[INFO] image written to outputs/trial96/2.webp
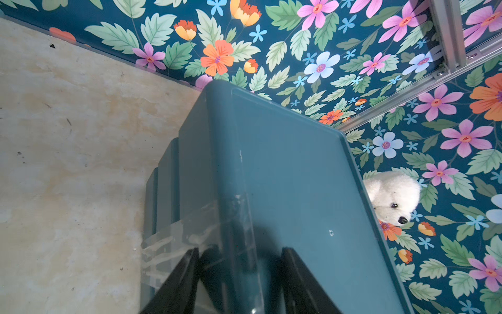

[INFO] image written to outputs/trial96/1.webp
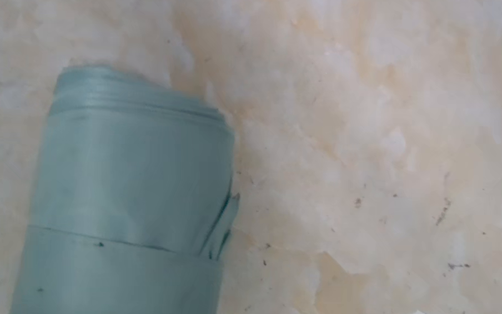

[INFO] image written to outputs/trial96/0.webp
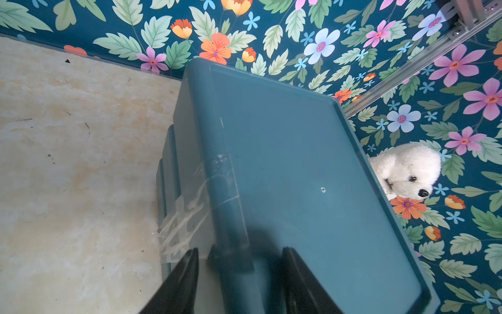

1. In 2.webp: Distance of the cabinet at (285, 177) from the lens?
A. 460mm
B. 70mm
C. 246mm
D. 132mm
D
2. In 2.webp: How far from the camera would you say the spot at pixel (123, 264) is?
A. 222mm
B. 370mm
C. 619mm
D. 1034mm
A
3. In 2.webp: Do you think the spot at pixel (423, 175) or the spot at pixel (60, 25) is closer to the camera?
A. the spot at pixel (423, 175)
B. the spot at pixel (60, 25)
B
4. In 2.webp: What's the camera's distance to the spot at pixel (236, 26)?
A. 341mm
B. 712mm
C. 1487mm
A
